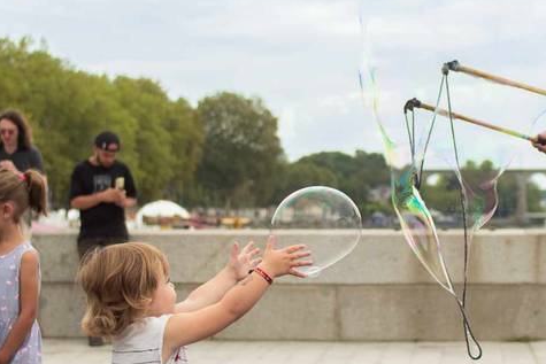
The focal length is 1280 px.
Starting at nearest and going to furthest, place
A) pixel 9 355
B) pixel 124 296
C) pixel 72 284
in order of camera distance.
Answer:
pixel 124 296
pixel 9 355
pixel 72 284

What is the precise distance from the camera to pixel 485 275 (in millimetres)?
11069

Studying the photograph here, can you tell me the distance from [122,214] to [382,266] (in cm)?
231

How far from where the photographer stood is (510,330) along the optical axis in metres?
11.1

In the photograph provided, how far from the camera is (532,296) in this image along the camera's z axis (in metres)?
11.1

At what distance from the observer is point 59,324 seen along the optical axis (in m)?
12.0

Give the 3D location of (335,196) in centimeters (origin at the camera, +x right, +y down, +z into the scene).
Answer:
(21, 5, 443)

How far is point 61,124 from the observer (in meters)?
70.0

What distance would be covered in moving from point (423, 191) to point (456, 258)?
670 cm

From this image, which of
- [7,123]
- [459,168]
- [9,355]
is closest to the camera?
[459,168]

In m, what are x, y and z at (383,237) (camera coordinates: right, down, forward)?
(0.98, 0.49, 11.43)

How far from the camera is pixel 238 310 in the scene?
372 cm

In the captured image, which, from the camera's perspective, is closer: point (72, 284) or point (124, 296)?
point (124, 296)

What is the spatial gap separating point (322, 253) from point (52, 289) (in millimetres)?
7815

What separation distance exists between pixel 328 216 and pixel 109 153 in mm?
6871

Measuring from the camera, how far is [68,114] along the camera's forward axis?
229ft

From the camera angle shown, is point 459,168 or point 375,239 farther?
point 375,239

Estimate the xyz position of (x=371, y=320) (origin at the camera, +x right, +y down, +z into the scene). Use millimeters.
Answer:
(876, 1234, 11365)

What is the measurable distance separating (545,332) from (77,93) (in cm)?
6090

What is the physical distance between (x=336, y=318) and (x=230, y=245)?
1.15 m

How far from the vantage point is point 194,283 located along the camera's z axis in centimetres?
1162

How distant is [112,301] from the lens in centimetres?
379
